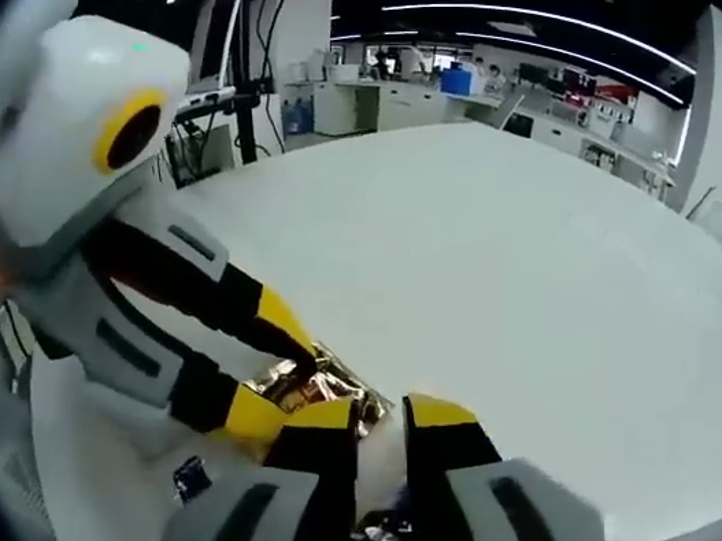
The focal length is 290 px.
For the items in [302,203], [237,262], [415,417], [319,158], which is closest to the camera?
[415,417]

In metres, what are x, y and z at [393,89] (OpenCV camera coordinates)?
(0.293, -1.767, 2.407)

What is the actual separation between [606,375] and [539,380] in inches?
2.34

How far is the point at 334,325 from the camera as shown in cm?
18.0

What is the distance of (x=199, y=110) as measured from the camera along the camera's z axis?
1.121 ft

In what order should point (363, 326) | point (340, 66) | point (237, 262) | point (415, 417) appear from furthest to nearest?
point (340, 66) > point (237, 262) > point (363, 326) > point (415, 417)

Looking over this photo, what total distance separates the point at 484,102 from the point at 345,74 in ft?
6.267

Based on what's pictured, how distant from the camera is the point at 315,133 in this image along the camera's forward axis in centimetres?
350.3

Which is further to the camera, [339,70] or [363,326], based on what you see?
[339,70]

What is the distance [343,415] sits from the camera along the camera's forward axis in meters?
0.090

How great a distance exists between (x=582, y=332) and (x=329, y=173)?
360 mm

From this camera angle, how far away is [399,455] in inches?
4.52

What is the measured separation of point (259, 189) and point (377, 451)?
1.095ft

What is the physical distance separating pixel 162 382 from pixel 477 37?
20.028ft

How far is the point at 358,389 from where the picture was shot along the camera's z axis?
142 millimetres

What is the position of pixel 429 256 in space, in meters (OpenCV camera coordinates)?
(0.057, -0.012, 0.237)

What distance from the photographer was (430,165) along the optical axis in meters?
0.432

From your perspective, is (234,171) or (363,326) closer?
(363,326)

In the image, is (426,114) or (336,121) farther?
(336,121)

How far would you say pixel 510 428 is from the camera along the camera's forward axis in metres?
0.120

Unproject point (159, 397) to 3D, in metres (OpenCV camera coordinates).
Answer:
(-0.067, 0.042, 0.071)

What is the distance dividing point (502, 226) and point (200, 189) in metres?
0.405

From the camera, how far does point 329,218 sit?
0.944 ft
